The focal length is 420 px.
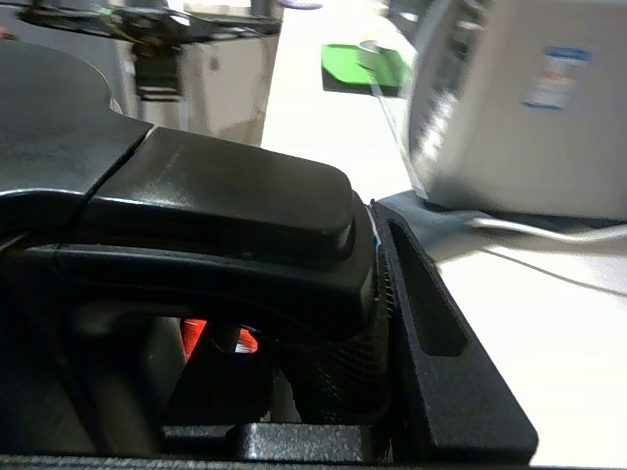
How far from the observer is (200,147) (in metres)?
0.081

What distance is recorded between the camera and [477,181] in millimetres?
564

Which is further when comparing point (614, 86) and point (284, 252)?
point (614, 86)

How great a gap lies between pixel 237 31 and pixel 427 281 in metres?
1.364

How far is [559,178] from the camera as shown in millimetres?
567

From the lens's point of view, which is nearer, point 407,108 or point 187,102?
point 407,108

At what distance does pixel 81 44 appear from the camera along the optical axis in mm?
1356

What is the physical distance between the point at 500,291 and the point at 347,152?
0.347 meters

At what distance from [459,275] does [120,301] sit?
50.5 centimetres

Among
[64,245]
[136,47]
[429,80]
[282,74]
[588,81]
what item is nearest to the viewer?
[64,245]

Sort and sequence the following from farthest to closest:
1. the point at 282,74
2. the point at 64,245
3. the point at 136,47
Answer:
the point at 136,47 → the point at 282,74 → the point at 64,245

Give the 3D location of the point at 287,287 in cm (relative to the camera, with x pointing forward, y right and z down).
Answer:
(6.7, -0.4, 0.8)

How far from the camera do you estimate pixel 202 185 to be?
0.231 feet

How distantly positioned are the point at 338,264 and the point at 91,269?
39 millimetres

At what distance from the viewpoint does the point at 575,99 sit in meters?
0.493

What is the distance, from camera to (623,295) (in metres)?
0.531

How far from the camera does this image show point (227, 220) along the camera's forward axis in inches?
2.55

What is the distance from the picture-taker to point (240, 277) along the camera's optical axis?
6.6cm

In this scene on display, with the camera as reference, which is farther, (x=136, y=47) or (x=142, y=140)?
(x=136, y=47)

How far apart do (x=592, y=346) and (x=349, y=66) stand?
0.792 meters

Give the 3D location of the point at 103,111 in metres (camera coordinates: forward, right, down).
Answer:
(0.083, -0.043, -0.025)

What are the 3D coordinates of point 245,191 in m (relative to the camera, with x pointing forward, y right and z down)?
(0.071, -0.012, -0.007)
